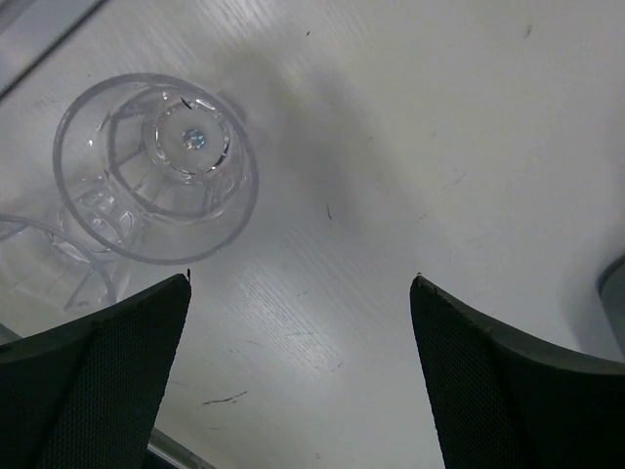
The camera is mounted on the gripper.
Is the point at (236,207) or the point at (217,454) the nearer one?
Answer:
the point at (236,207)
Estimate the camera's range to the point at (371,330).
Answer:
0.326 m
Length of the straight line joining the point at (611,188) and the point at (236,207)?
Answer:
0.289 m
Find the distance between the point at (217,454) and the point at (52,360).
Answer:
0.354 m
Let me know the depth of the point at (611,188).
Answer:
0.297 m
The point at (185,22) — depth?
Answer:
0.217 m
